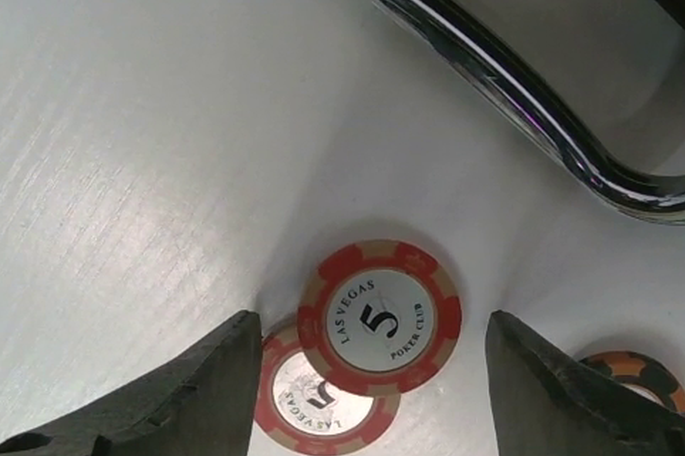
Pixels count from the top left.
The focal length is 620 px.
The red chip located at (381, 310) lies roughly 0.5cm from the fingertips.
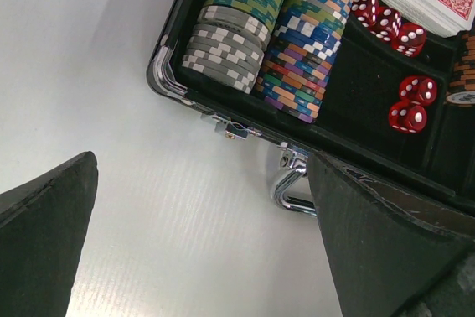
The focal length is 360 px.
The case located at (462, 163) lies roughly 22.7cm from the fingertips.
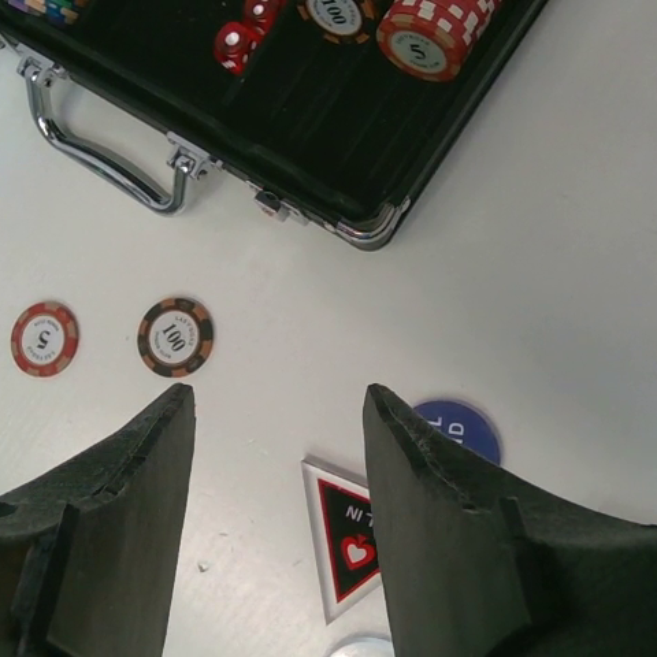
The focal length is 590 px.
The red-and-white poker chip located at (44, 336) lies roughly 20.9cm from the fingertips.
